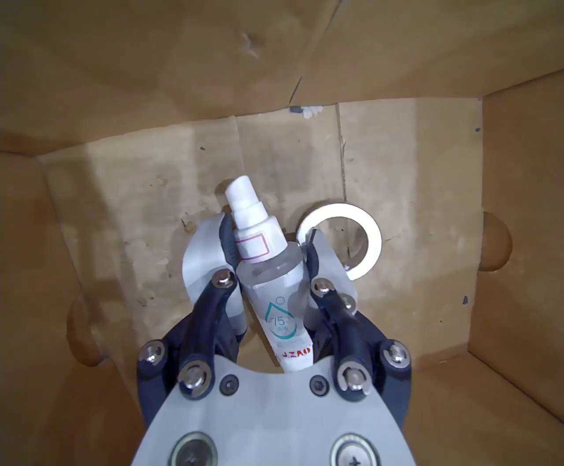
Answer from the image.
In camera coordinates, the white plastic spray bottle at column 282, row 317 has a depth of 4.4 inches.
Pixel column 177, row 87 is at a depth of 3.1 inches.
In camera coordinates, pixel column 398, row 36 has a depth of 2.7 inches.
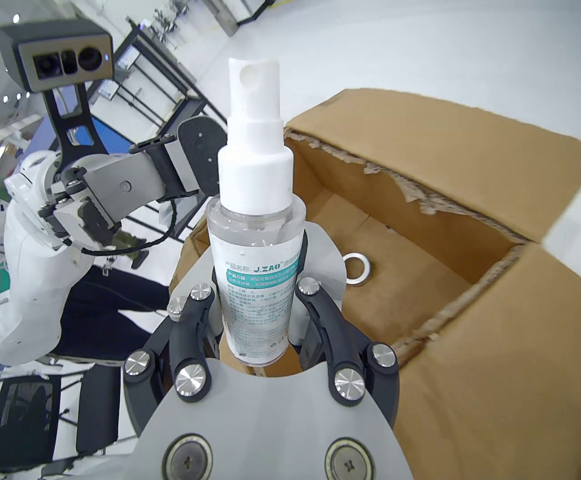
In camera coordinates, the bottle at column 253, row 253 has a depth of 3.0 inches.
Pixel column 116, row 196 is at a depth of 6.2 inches.
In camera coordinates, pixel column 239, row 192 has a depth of 2.8 inches.
